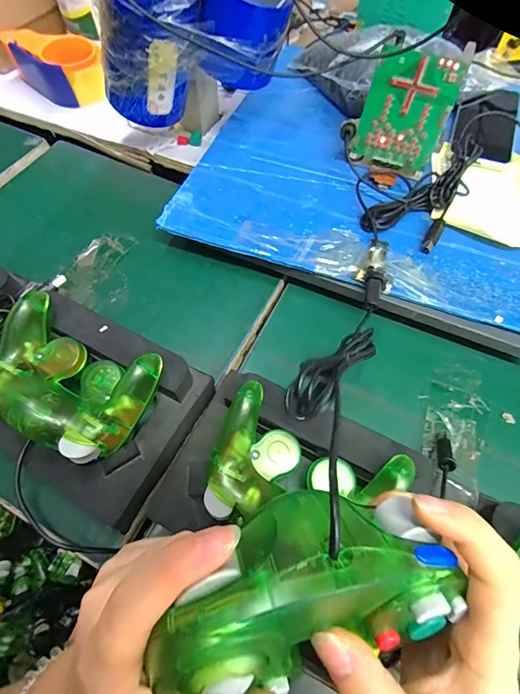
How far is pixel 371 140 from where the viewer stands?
0.423 m

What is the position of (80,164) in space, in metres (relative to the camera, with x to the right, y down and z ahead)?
(-0.241, -0.244, 0.488)

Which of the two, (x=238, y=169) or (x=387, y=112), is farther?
(x=238, y=169)

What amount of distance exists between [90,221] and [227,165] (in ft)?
0.599

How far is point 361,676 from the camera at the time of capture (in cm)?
13.3

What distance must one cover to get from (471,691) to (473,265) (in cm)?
35.7

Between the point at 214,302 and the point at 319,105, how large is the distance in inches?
13.12

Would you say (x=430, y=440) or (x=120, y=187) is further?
(x=120, y=187)

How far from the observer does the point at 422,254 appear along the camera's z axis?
0.388 m

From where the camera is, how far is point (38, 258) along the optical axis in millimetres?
440

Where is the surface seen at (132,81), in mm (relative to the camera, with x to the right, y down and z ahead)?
(-140, -291, 401)

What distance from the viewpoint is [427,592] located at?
0.456 feet

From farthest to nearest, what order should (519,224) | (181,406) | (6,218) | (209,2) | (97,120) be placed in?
(97,120)
(6,218)
(519,224)
(209,2)
(181,406)

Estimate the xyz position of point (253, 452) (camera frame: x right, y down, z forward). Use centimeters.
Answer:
(-0.5, 8.0, 27.6)

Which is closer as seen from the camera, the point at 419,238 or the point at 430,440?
the point at 430,440

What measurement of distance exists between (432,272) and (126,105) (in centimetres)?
39.6

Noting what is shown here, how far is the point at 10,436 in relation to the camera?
311 mm

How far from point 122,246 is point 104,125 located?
0.763 ft

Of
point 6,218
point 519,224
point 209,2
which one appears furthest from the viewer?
point 6,218

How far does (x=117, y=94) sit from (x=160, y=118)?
51 millimetres

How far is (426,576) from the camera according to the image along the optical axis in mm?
139

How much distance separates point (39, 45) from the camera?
1.765 feet

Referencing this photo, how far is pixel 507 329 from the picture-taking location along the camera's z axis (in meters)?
0.349
